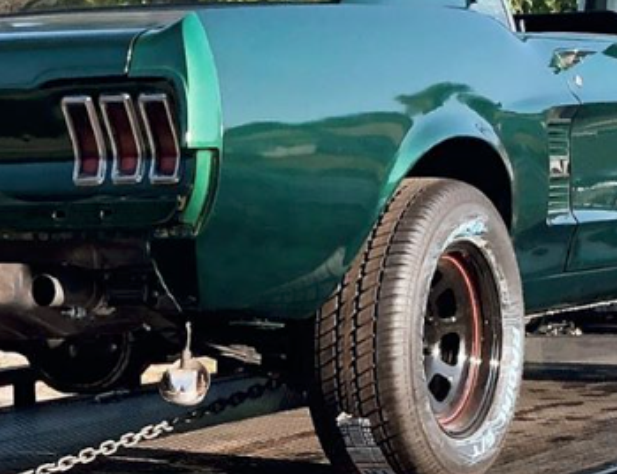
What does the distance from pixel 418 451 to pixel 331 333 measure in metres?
0.30

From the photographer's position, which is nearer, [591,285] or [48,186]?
[48,186]

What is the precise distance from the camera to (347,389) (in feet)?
14.0

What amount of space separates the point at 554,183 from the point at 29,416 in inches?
78.2

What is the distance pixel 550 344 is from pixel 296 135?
414 cm

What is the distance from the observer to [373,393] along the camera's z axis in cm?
425

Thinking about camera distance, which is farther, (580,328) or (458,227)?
(580,328)

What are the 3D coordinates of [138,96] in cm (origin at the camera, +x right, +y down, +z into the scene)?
(-32, -26, 386)

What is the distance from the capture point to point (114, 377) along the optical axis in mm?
5129

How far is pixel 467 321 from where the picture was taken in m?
4.70

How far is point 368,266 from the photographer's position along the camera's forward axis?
428 cm

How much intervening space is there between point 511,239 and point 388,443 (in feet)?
2.78

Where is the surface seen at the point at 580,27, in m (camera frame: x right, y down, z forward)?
(0.72, -0.55, 5.54)

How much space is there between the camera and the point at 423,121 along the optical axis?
4.41 metres

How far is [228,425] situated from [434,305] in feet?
4.32

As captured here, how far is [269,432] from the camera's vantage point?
5.61m

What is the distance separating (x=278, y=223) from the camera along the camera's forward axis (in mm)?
4020

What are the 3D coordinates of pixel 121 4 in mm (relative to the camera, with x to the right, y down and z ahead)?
(-428, -532, 4718)

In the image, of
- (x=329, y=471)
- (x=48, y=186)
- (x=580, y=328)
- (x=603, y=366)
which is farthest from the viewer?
(x=580, y=328)

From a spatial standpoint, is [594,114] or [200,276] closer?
[200,276]

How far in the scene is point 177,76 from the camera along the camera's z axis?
150 inches

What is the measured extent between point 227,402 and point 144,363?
9.9 inches

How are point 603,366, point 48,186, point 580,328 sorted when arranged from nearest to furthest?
1. point 48,186
2. point 603,366
3. point 580,328
